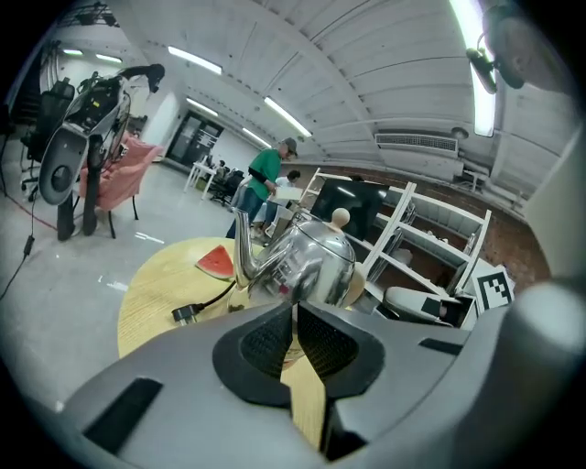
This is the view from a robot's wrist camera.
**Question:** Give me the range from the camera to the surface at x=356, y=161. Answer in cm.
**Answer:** About 285.6cm from the camera.

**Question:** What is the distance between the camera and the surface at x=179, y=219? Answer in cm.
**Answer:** 169.4cm, roughly.

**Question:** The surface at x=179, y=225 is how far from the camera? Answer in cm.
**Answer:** It's about 157.1cm away.

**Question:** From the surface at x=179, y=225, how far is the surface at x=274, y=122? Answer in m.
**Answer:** Approximately 3.769m.

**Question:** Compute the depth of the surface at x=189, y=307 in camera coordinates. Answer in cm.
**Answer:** Roughly 14.7cm from the viewpoint.

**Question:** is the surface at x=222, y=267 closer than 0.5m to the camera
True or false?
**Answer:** True.

